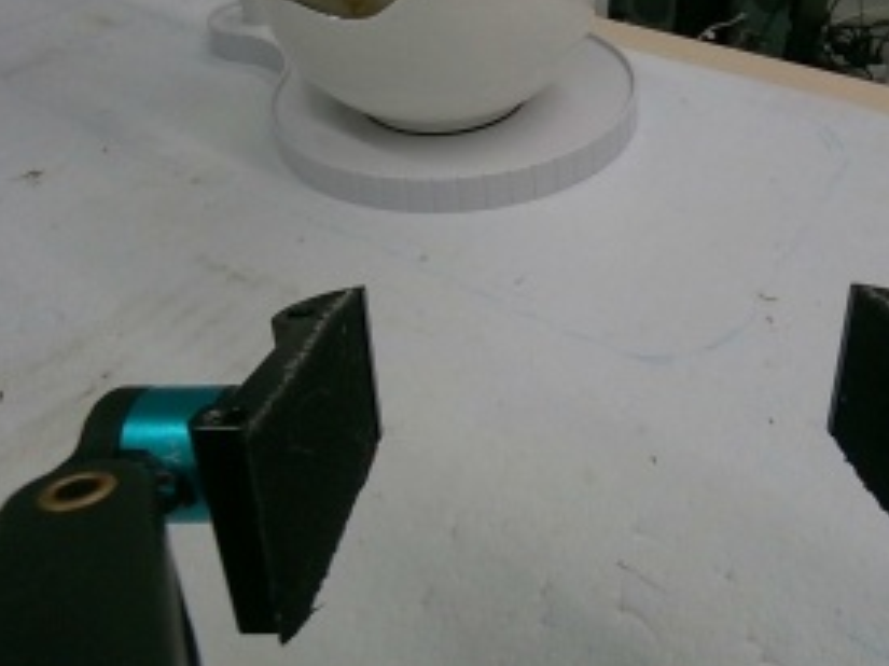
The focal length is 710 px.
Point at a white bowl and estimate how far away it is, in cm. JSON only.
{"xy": [438, 63], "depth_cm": 24.8}
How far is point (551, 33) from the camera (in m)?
0.258
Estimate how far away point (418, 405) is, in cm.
20.7
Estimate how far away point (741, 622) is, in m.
0.161
